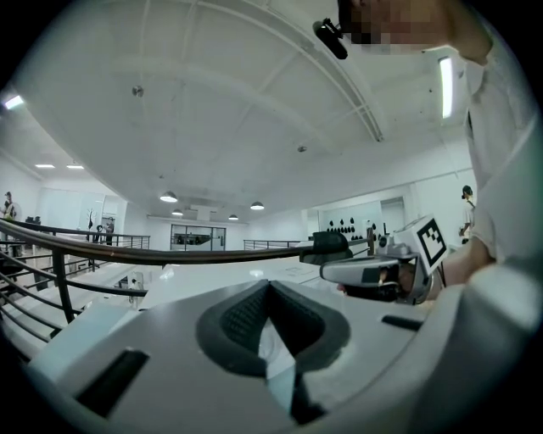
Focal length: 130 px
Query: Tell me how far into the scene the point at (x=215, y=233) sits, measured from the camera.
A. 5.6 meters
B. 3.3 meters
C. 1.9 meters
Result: A
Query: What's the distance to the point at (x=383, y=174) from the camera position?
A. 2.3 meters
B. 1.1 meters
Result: A
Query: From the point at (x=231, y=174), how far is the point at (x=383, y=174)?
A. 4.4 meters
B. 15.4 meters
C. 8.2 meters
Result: A
